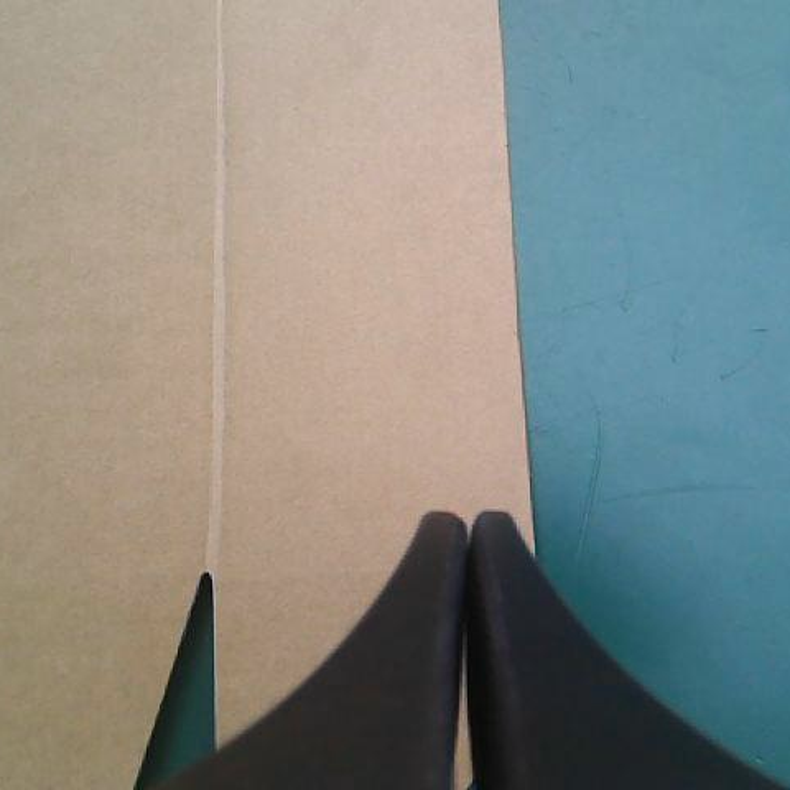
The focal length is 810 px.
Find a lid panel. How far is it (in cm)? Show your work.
Pixel: (262, 249)
Edges: (226, 370), (519, 370)
Size in pixels = 519 − 226 = 293 px
Actual size ≈ 9.6 cm
Depth = focal length × actual size / size in pixels = 810 × 9.6 / 293 = 26.5 cm
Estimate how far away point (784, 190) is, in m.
0.26
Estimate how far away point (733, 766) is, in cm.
6.3
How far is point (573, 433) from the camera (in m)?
0.25
